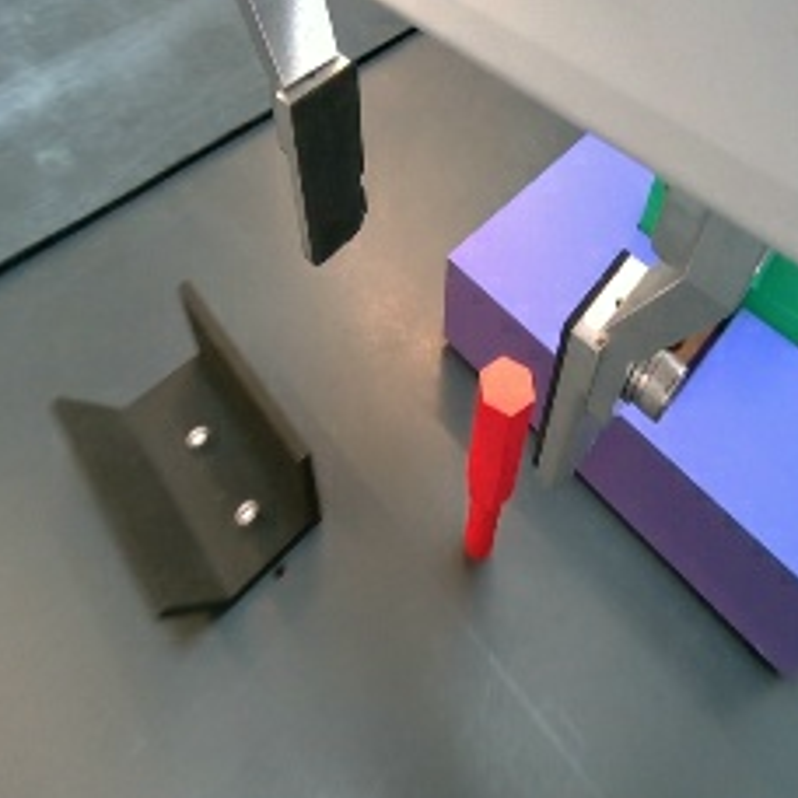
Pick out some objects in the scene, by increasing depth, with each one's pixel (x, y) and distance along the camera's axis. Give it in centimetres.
- red hexagonal peg: [505, 404], 20.7 cm
- black metal bracket: [204, 484], 29.9 cm
- green block: [656, 194], 30.9 cm

